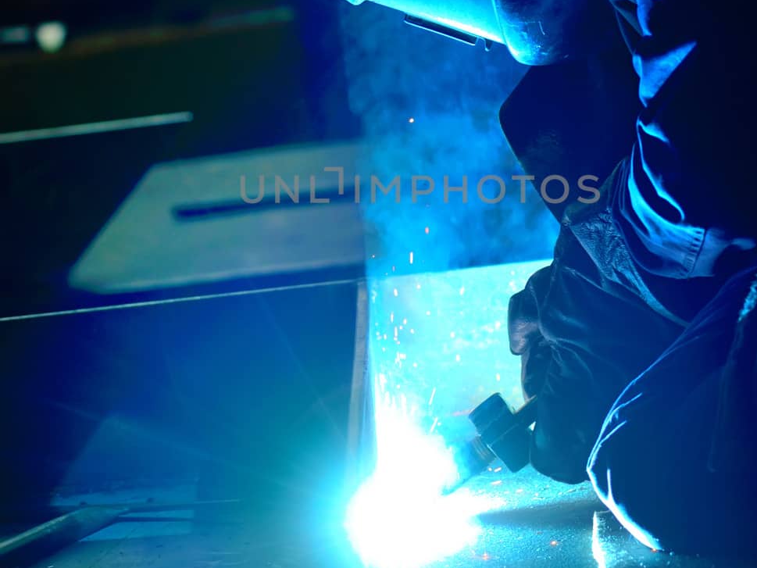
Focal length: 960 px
Operator: Along the viewing direction, how far away is the dark work glove? Answer in cm. Leave out the unit.
Robot: 79.1
Operator: Is the welding torch nearer than 40 centimeters to the camera or not? (Y/N)
Robot: N
Operator: I wonder if the point at (183, 373) is further away from the camera than the point at (626, 330). (Y/N)
Robot: Y
Operator: distance camera the point at (293, 449)
Answer in cm. Leave out the unit.
Robot: 93.2
Operator: If I drew a straight line from the welding torch at (495, 439) to the dark work glove at (579, 354), how long would it be? Answer in cm. Leave out the unit.
Robot: 11.2
Operator: what is distance between the point at (289, 424) and the point at (626, 330)
Answer in cm. Leave out the unit.
Robot: 35.8
Operator: How far off is the point at (289, 424) from whoever took this picture? Answer in cm. Leave out the unit.
Robot: 93.9
